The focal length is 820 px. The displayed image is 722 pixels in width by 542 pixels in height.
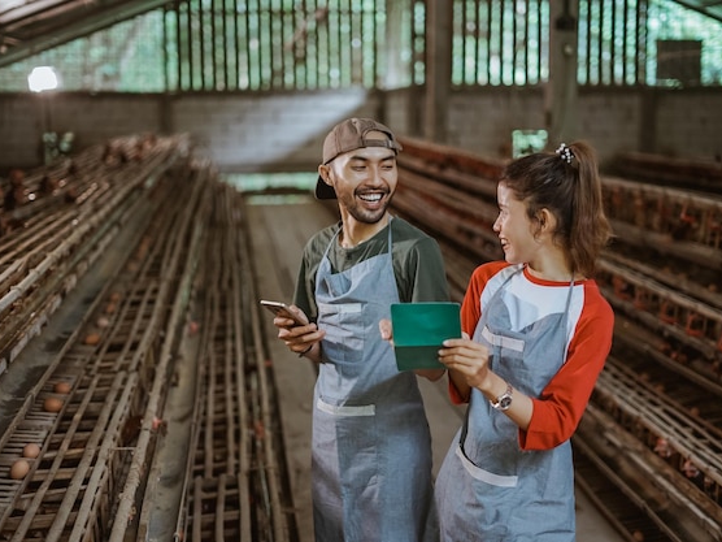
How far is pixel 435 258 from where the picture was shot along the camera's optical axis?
80.2 inches

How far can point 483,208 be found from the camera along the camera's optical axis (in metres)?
7.06

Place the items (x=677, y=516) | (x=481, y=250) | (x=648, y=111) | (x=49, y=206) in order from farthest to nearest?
(x=648, y=111) → (x=481, y=250) → (x=49, y=206) → (x=677, y=516)

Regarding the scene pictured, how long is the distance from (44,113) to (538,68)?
8.73 m

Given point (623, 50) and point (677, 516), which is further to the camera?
point (623, 50)

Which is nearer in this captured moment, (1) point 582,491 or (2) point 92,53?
(1) point 582,491

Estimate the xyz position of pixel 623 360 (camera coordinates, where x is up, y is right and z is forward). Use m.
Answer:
(-0.50, 1.47, 4.54)

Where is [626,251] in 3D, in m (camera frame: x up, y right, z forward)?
(0.13, 1.83, 5.61)

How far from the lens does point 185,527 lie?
2.87 m

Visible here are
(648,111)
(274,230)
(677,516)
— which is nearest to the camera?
(677,516)

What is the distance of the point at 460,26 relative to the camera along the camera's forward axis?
576 inches

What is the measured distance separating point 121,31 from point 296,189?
417 cm

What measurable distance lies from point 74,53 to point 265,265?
8415mm

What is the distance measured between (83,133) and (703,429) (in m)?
13.4

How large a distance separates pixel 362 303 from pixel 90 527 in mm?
931

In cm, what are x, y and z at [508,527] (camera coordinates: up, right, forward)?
(-55, 32, 176)

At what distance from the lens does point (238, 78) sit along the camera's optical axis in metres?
15.1

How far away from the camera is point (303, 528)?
127 inches

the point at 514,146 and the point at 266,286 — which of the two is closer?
the point at 266,286

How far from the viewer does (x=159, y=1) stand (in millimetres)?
14057

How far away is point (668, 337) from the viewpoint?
425 cm

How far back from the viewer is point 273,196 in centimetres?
1486

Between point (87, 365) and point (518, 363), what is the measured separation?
2.41 meters
